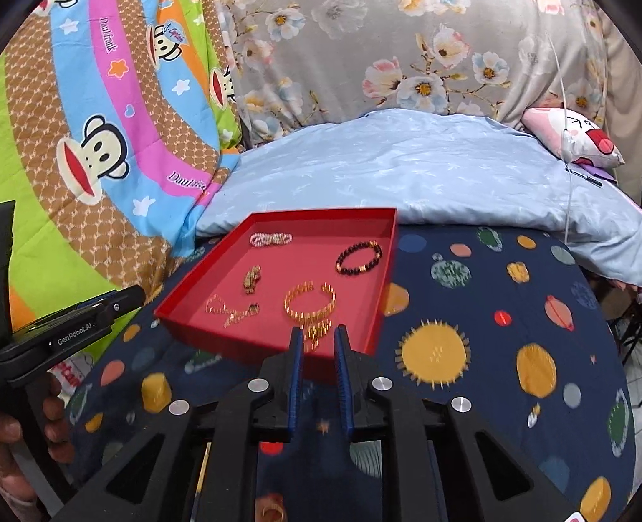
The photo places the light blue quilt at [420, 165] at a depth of 516 mm.
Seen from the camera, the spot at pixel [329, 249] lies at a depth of 374 mm.
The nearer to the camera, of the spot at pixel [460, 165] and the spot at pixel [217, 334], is the spot at pixel [217, 334].
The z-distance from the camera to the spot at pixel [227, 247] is 372 mm.
